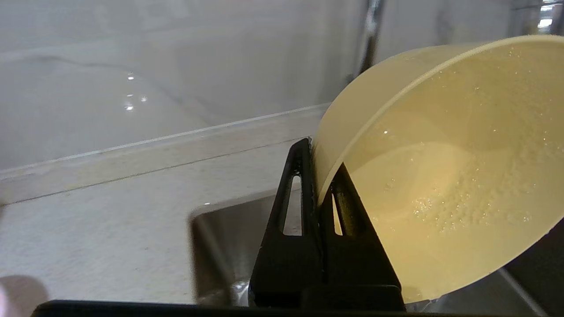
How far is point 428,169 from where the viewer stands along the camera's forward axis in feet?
0.552

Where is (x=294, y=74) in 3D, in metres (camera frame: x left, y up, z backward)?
(-0.017, 0.131, -0.439)

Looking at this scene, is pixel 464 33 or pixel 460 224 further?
pixel 464 33

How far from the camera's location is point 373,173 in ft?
0.554

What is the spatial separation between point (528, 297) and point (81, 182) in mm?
726

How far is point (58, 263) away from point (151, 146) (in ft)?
0.622

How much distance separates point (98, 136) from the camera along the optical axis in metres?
0.420

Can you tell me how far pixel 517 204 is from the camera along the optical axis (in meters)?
0.142

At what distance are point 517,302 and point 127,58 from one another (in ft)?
2.234

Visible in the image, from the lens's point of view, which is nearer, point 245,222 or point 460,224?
point 460,224

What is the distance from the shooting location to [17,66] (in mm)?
346

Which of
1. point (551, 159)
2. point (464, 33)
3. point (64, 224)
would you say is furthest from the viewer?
point (464, 33)

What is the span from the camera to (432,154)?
0.166 m

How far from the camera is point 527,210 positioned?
139 mm

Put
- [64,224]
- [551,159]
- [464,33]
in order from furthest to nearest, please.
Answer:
[464,33] > [64,224] > [551,159]

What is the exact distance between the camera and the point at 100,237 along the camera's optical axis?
35.4 cm

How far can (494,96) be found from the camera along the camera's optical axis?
5.45 inches

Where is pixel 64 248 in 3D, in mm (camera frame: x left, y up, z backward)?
(265, -107, -345)

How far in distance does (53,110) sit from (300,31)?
35.3 centimetres

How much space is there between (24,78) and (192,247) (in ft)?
0.972

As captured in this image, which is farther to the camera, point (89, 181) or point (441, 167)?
point (89, 181)

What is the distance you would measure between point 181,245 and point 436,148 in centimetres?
29.5

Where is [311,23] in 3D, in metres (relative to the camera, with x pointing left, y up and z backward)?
(-0.038, 0.190, -0.398)
